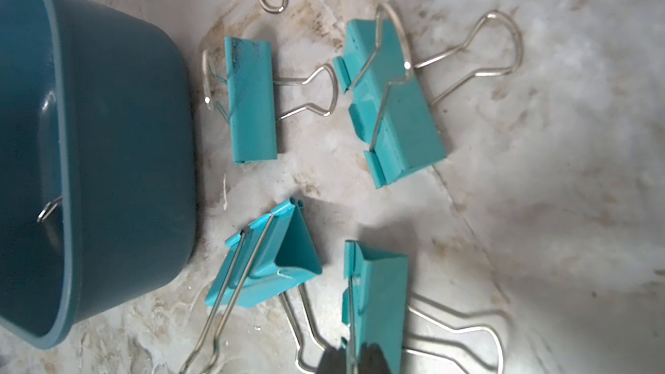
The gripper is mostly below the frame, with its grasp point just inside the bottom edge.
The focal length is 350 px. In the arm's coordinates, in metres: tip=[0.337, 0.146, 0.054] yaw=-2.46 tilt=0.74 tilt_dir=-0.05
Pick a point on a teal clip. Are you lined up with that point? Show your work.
Teal clip: pixel (379, 302)
Where the gripper would land, going straight down: (407, 319)
Gap right in the image ~ -0.006 m
Gap up in the image ~ 0.007 m
Image right, in the arm's axes = (cos(yaw), sin(yaw)) = (cos(-2.46), sin(-2.46)) = (-0.777, -0.630)
Image up, in the arm's axes = (-sin(yaw), cos(yaw)) = (0.630, -0.777)
Move = gap right * image right + gap up * image up = -0.006 * (-0.777, -0.630) + 0.007 * (0.630, -0.777) = (0.009, -0.002) m
Target = tip + move = (0.337, 0.146) + (0.009, -0.002) = (0.346, 0.144) m
Distance to move = sqrt(0.009**2 + (-0.002)**2) = 0.009 m
Lined up (within 0.02 m)? 0.009 < 0.02, so yes
